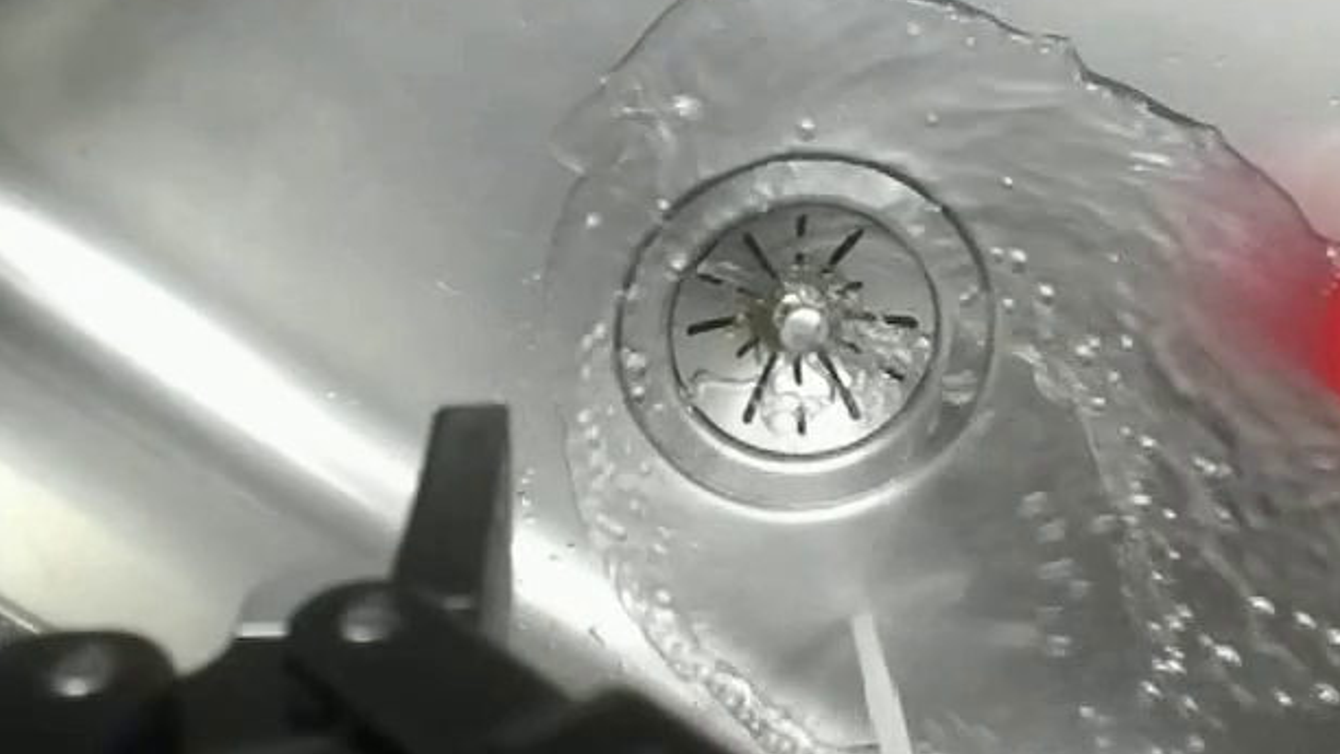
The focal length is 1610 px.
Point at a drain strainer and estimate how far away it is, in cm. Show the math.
Position in the image: (803, 337)
Endpoints: (619, 332), (989, 332)
Apparent size = 989 - 619 = 370 px
Physical size ~ 11.0 cm
Depth = focal length * physical size / apparent size = 1610 * 11.0 / 370 = 47.9 cm
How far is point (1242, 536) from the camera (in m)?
0.500
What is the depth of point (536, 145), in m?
0.456
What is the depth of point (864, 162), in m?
0.461
